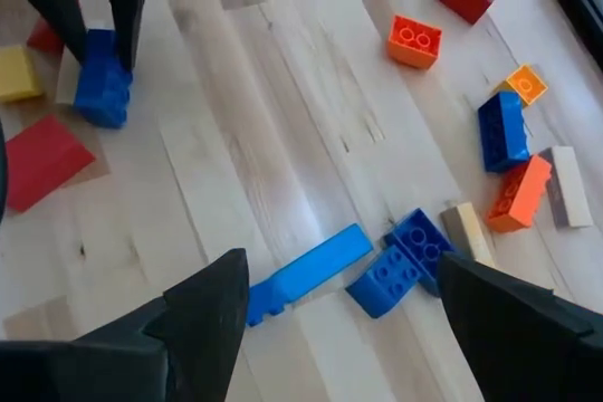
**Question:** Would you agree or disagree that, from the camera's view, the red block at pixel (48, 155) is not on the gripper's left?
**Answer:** Disagree

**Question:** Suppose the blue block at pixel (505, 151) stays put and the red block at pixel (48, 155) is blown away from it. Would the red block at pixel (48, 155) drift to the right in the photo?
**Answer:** No

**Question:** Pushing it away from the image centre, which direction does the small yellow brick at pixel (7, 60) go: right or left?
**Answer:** Left

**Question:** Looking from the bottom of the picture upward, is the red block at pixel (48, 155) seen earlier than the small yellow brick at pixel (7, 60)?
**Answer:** Yes

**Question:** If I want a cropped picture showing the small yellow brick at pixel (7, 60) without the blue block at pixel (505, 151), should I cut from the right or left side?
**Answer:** Right

